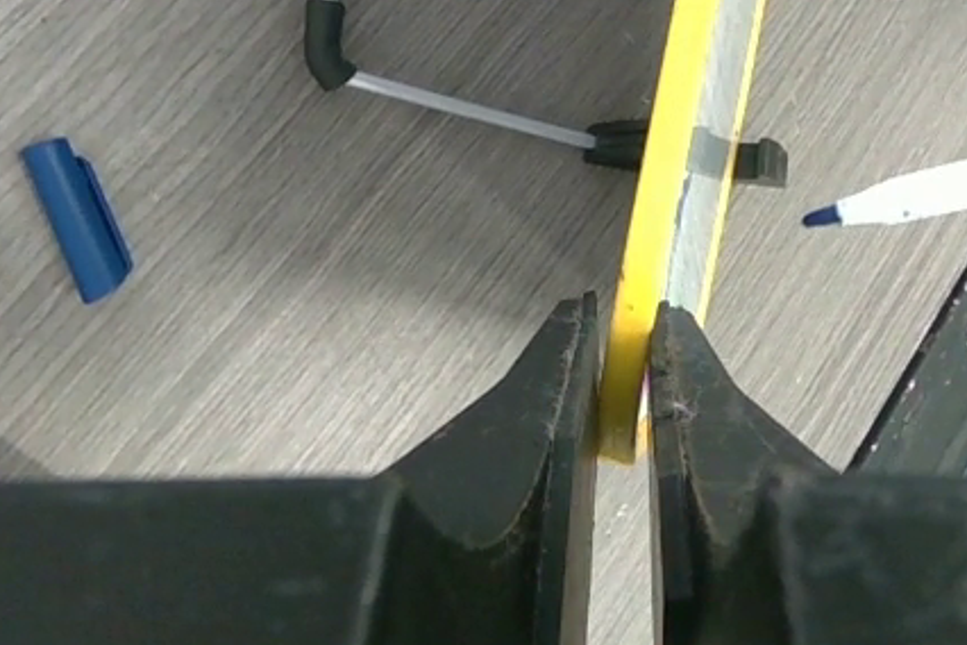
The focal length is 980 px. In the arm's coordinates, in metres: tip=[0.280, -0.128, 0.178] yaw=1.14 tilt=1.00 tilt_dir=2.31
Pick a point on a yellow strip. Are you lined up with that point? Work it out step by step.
Yellow strip: at (691, 44)
Where the gripper would land if it went straight down: (332, 272)
Offset right in the image ≈ 0.002 m
Offset up in the image ≈ 0.041 m
Image right, in the arm's axes = (cos(yaw), sin(yaw)) = (cos(1.14), sin(1.14)) = (0.418, 0.909)
Image up, in the arm's axes = (-sin(yaw), cos(yaw)) = (-0.909, 0.418)
Move = offset right × image right + offset up × image up = 0.002 × (0.418, 0.909) + 0.041 × (-0.909, 0.418) = (-0.036, 0.019) m
New position = tip + move = (0.280, -0.128) + (-0.036, 0.019) = (0.244, -0.109) m
Length of the move = √((-0.036)² + 0.019²) = 0.041 m
Lined up (within 0.02 m)? 0.041 ≥ 0.02, so no
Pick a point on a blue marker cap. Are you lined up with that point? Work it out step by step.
Blue marker cap: at (62, 173)
Where the gripper would land if it went straight down: (332, 272)
Offset right in the image ≈ -0.070 m
Offset up in the image ≈ 0.028 m
Image right, in the arm's axes = (cos(yaw), sin(yaw)) = (cos(1.14), sin(1.14)) = (0.418, 0.909)
Image up, in the arm's axes = (-sin(yaw), cos(yaw)) = (-0.909, 0.418)
Move = offset right × image right + offset up × image up = -0.070 × (0.418, 0.909) + 0.028 × (-0.909, 0.418) = (-0.055, -0.052) m
New position = tip + move = (0.280, -0.128) + (-0.055, -0.052) = (0.225, -0.180) m
Length of the move = √((-0.055)² + (-0.052)²) = 0.076 m
Lined up (within 0.02 m)? 0.076 ≥ 0.02, so no
